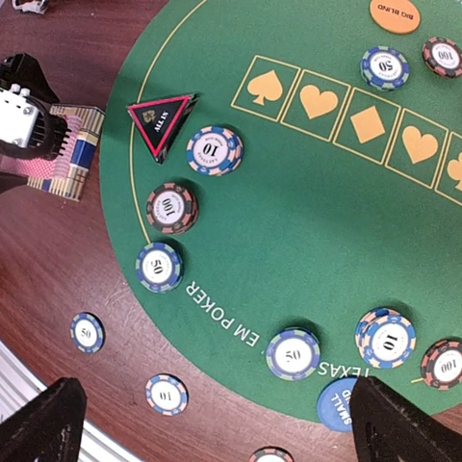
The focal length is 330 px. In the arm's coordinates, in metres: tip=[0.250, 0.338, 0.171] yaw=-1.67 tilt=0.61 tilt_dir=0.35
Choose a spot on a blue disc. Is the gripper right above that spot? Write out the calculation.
Blue disc: at (333, 403)
Where the gripper would land: (276, 323)
Error right in the image ≈ 0.046 m
Error up in the image ≈ -0.067 m
Image right, in the arm's axes = (cos(yaw), sin(yaw)) = (cos(-1.67), sin(-1.67)) = (-0.099, -0.995)
Image up, in the arm's axes = (-sin(yaw), cos(yaw)) = (0.995, -0.099)
Move = error right · image right + error up · image up = 0.046 · (-0.099, -0.995) + (-0.067) · (0.995, -0.099) = (-0.071, -0.039) m
New position = tip + move = (0.250, 0.338) + (-0.071, -0.039) = (0.179, 0.299) m
Distance to move = √((-0.071)² + (-0.039)²) = 0.081 m
Lined up (within 0.02 m)? 0.081 ≥ 0.02, so no
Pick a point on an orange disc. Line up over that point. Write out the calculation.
Orange disc: at (397, 16)
Where the gripper would land: (276, 323)
Error right in the image ≈ 0.135 m
Error up in the image ≈ 0.261 m
Image right, in the arm's axes = (cos(yaw), sin(yaw)) = (cos(-1.67), sin(-1.67)) = (-0.099, -0.995)
Image up, in the arm's axes = (-sin(yaw), cos(yaw)) = (0.995, -0.099)
Move = error right · image right + error up · image up = 0.135 · (-0.099, -0.995) + 0.261 · (0.995, -0.099) = (0.246, -0.160) m
New position = tip + move = (0.250, 0.338) + (0.246, -0.160) = (0.496, 0.178) m
Distance to move = √(0.246² + (-0.160)²) = 0.293 m
Lined up before moving (within 0.02 m)? 0.293 ≥ 0.02, so no
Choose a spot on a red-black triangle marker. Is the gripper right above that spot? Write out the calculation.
Red-black triangle marker: at (160, 119)
Where the gripper would land: (276, 323)
Error right in the image ≈ -0.089 m
Error up in the image ≈ 0.170 m
Image right, in the arm's axes = (cos(yaw), sin(yaw)) = (cos(-1.67), sin(-1.67)) = (-0.099, -0.995)
Image up, in the arm's axes = (-sin(yaw), cos(yaw)) = (0.995, -0.099)
Move = error right · image right + error up · image up = -0.089 · (-0.099, -0.995) + 0.170 · (0.995, -0.099) = (0.178, 0.072) m
New position = tip + move = (0.250, 0.338) + (0.178, 0.072) = (0.428, 0.410) m
Distance to move = √(0.178² + 0.072²) = 0.192 m
Lined up (within 0.02 m)? 0.192 ≥ 0.02, so no
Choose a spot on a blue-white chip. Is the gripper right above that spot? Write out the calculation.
Blue-white chip: at (87, 327)
Where the gripper would land: (276, 323)
Error right in the image ≈ -0.177 m
Error up in the image ≈ -0.014 m
Image right, in the arm's axes = (cos(yaw), sin(yaw)) = (cos(-1.67), sin(-1.67)) = (-0.099, -0.995)
Image up, in the arm's axes = (-sin(yaw), cos(yaw)) = (0.995, -0.099)
Move = error right · image right + error up · image up = -0.177 · (-0.099, -0.995) + (-0.014) · (0.995, -0.099) = (0.004, 0.178) m
New position = tip + move = (0.250, 0.338) + (0.004, 0.178) = (0.254, 0.516) m
Distance to move = √(0.004² + 0.178²) = 0.178 m
Lined up (within 0.02 m)? 0.178 ≥ 0.02, so no
